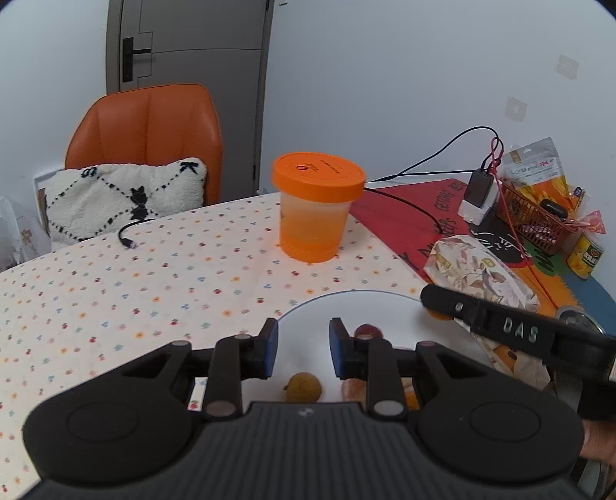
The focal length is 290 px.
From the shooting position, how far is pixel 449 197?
575 mm

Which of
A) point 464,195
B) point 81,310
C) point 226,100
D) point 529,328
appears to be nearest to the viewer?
point 529,328

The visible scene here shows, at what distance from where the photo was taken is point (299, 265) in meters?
0.335

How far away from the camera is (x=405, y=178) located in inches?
33.21

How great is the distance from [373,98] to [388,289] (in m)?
0.844

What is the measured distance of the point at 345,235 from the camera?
1.292 feet

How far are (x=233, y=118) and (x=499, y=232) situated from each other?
1490 mm

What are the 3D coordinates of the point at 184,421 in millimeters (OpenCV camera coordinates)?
(-27, 36, 52)

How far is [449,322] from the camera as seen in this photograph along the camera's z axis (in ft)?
0.770

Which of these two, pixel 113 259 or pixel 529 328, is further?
pixel 113 259

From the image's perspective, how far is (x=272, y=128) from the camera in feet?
4.985

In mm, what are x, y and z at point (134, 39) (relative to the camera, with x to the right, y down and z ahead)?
(-824, -1056, 890)

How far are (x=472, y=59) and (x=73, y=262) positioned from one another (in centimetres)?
96.7

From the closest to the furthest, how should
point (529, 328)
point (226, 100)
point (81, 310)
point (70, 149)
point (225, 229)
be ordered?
point (529, 328) < point (81, 310) < point (225, 229) < point (70, 149) < point (226, 100)

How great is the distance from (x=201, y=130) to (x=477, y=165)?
0.744 m

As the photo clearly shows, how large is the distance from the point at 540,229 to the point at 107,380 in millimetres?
677

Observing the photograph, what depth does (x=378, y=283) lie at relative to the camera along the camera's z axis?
0.323 meters

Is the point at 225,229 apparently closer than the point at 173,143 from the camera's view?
Yes

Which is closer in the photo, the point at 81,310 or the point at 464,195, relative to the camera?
the point at 81,310

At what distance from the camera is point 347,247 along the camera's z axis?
14.62 inches

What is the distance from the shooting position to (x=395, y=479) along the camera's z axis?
3.8 cm

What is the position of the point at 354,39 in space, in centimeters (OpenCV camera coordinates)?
(18.6, -82.3, 84.3)

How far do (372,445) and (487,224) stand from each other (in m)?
0.589
